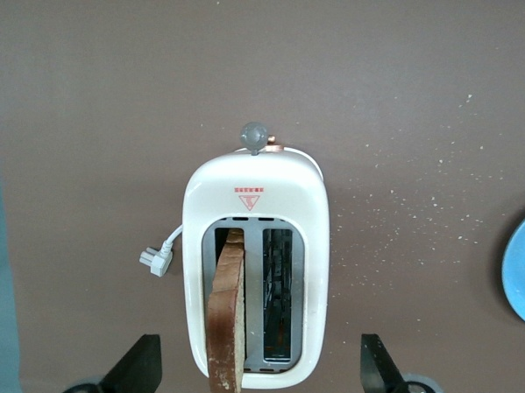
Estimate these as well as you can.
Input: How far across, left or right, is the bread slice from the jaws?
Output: Left by 29 millimetres
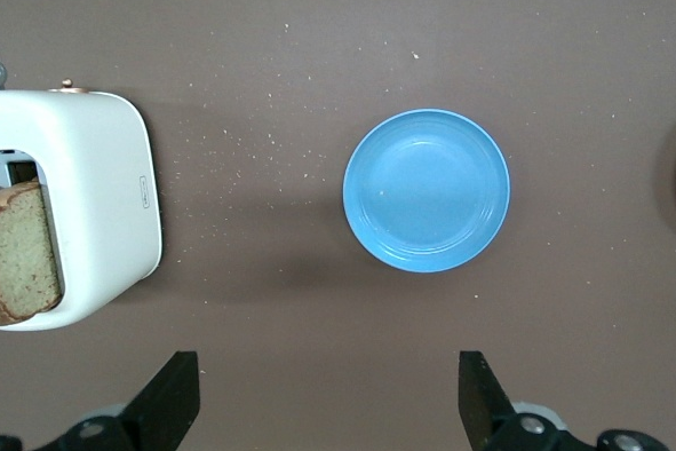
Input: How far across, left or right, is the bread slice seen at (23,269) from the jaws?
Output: Left by 268 millimetres
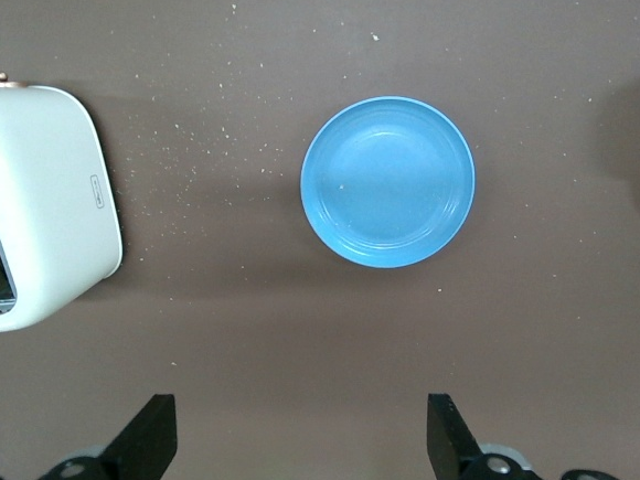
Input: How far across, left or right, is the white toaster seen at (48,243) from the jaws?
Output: Left by 252 millimetres
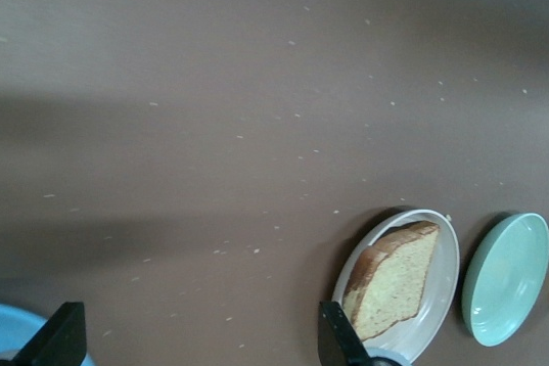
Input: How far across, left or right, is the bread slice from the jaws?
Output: Right by 166 millimetres
